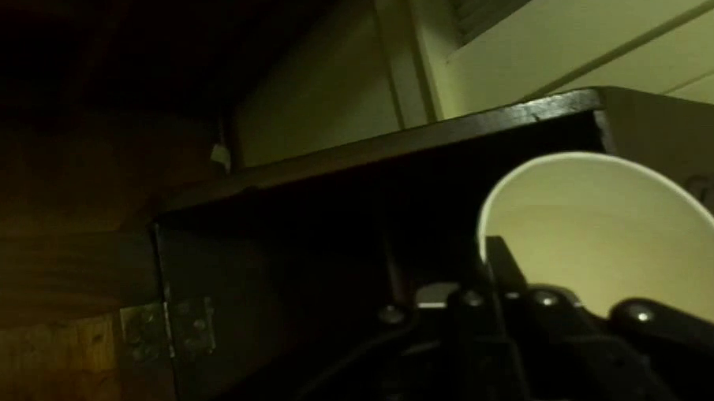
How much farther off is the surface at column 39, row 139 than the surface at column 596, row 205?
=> Around 934 mm
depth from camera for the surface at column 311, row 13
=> Around 1039 mm
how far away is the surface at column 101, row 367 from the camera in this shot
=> Around 403 mm
